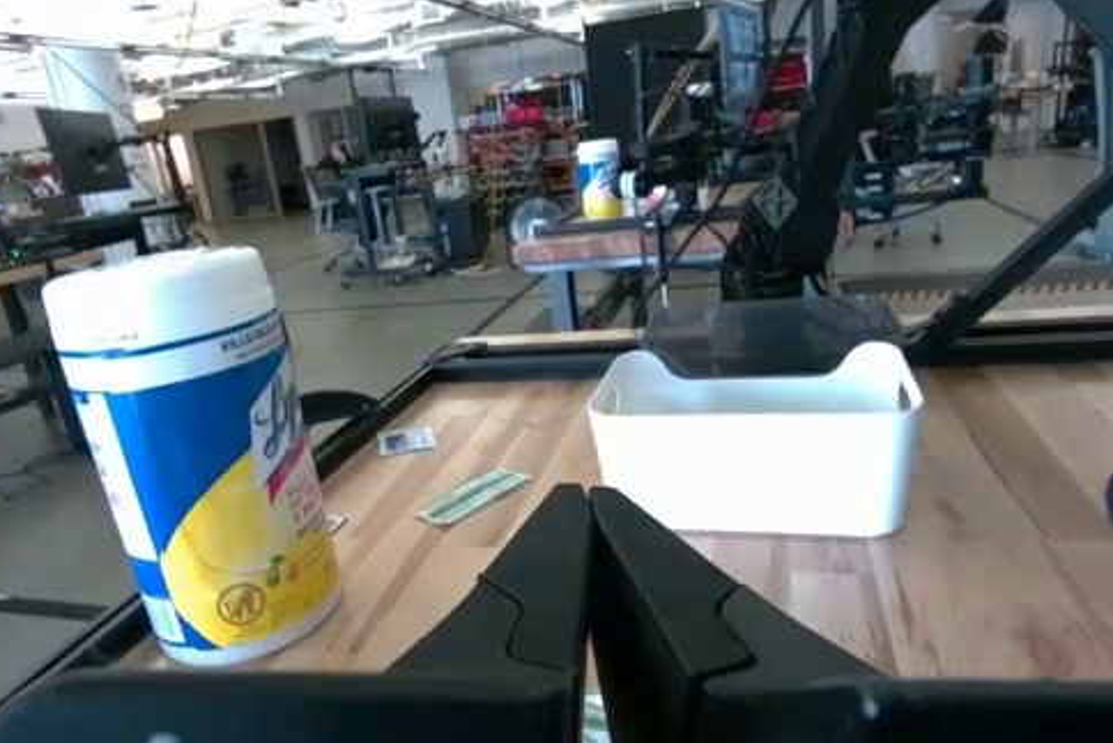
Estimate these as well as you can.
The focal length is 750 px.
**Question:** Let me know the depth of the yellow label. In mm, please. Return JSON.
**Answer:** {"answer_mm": 380}

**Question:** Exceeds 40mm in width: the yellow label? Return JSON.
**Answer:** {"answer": true}

